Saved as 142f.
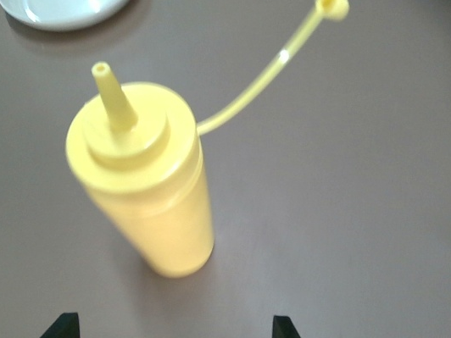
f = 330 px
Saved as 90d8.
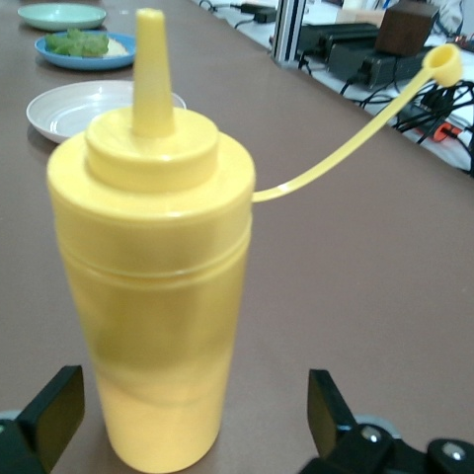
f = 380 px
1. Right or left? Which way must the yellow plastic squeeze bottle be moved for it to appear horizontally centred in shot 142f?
right
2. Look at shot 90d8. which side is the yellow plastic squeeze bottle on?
left
